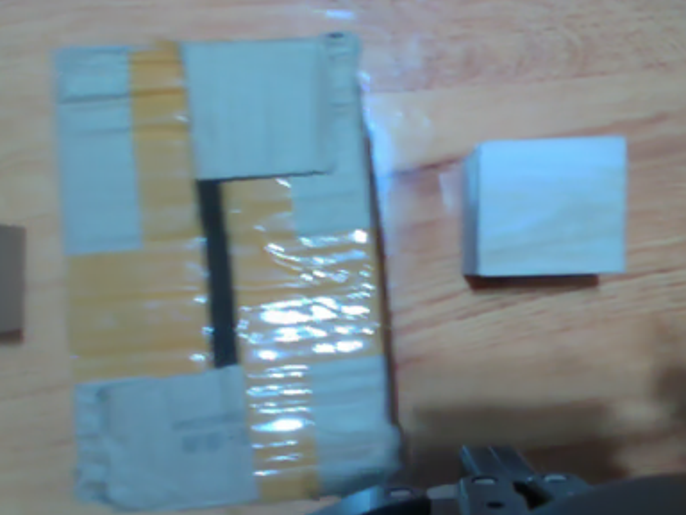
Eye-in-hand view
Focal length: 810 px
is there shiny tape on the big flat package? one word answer yes
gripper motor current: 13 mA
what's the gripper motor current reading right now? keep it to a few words 13 mA
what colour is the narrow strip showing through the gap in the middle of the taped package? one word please black
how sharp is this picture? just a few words a bit blurry
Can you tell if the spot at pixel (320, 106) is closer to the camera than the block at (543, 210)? yes
